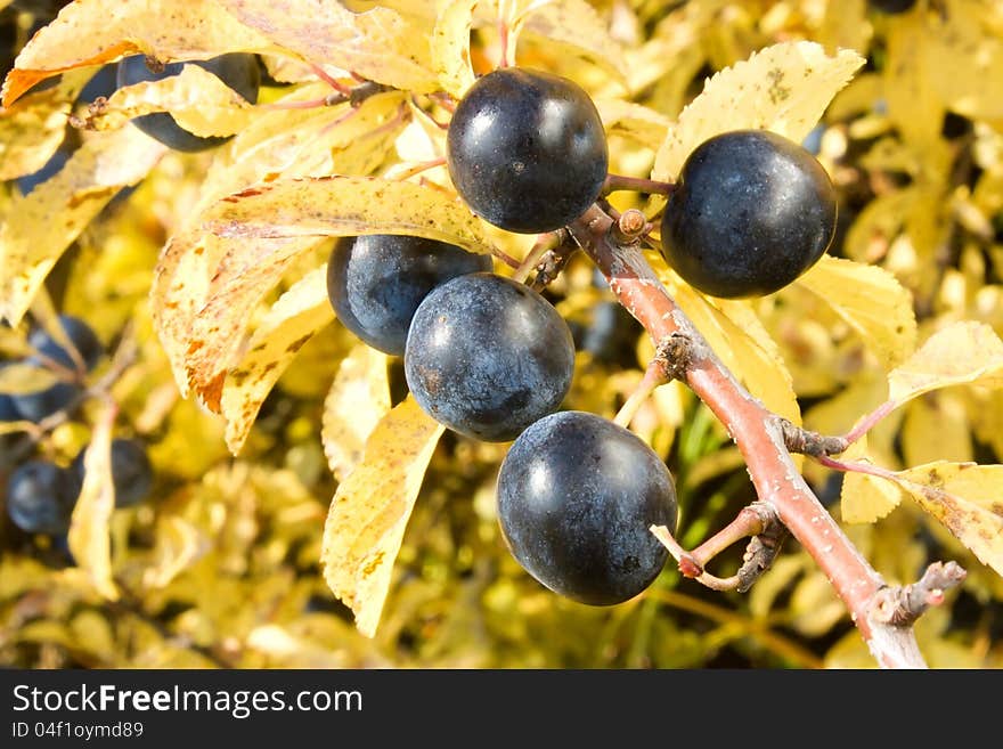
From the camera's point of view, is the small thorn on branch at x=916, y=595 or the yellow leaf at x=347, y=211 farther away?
The yellow leaf
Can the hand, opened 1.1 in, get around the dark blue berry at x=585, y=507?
Yes
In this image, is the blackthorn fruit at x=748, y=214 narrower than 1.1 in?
Yes
